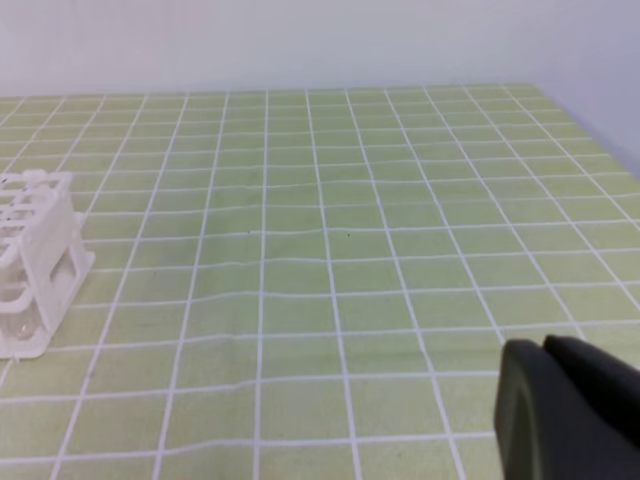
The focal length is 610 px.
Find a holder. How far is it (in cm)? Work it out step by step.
Position in the image: (43, 262)
Endpoints: (47, 172), (47, 346)
Span in pixels = 346 − 172 = 174 px
Physical span ≈ 10.9 cm
Distance from the camera = focal length × physical span ÷ span in pixels = 610 × 10.9 ÷ 174 = 38.2 cm
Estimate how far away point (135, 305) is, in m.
0.389
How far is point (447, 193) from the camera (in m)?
0.518
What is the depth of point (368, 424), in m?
0.306
